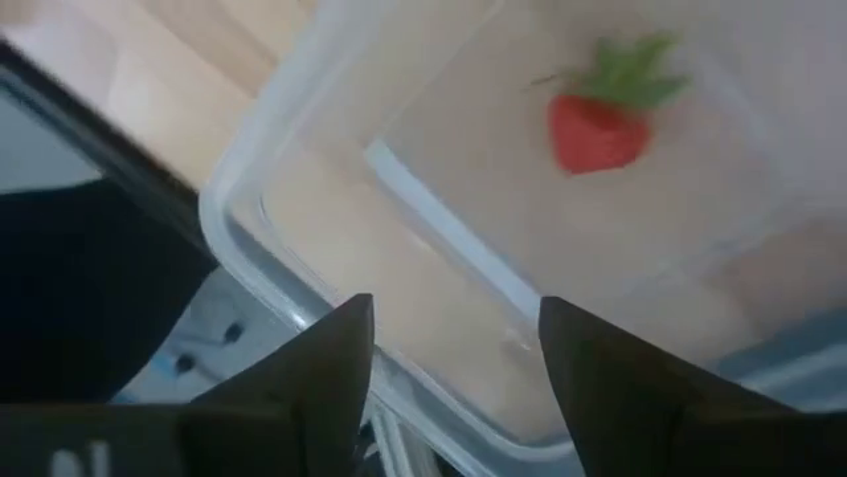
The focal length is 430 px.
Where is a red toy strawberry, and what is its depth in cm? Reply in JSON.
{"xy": [598, 123], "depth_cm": 15.4}
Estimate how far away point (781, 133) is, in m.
0.14
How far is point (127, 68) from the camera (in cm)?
19.8
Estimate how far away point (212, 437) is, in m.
0.04
